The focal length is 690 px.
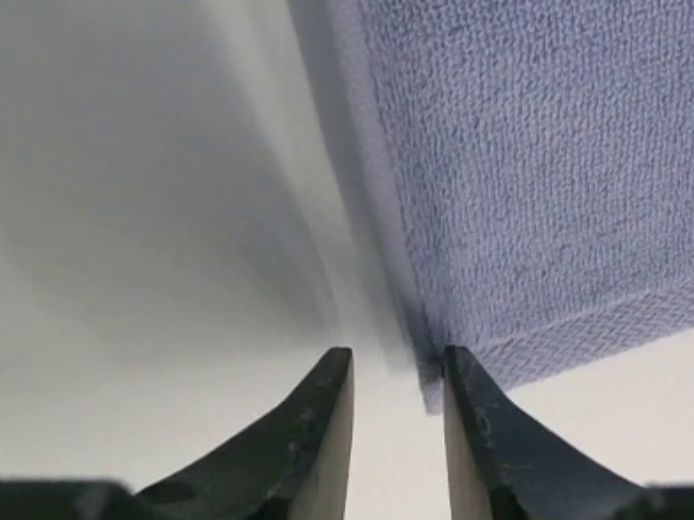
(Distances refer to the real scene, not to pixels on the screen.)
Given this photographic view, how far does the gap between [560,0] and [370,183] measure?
0.047 m

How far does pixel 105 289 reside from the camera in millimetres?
137

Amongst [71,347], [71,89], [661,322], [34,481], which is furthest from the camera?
[661,322]

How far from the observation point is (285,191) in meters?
0.133

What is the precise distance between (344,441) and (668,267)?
88 millimetres

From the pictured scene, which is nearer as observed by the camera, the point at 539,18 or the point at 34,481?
the point at 34,481

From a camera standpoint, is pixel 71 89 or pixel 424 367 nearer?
pixel 71 89

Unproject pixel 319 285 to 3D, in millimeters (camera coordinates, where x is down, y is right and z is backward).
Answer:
(5, -5, -145)

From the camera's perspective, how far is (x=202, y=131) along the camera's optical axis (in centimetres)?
12.5

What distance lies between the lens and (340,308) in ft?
0.487

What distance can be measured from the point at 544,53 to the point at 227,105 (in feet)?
0.186

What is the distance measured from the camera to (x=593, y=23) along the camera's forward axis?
120 millimetres

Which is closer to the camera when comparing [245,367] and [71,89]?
[71,89]

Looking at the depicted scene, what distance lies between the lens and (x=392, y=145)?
0.128m

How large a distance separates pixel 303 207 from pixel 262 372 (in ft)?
0.131

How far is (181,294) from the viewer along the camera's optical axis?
0.140 meters

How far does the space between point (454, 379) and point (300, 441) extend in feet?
0.132

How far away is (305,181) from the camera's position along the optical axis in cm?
13.3

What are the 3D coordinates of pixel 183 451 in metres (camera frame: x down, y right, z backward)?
(0.043, -0.037, -0.160)

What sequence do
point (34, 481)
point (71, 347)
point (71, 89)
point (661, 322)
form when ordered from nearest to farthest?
point (34, 481), point (71, 89), point (71, 347), point (661, 322)

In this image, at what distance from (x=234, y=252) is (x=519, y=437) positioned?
2.72 inches

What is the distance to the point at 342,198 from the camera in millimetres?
136

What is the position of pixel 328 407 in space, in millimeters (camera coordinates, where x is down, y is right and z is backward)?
(23, -3, -108)
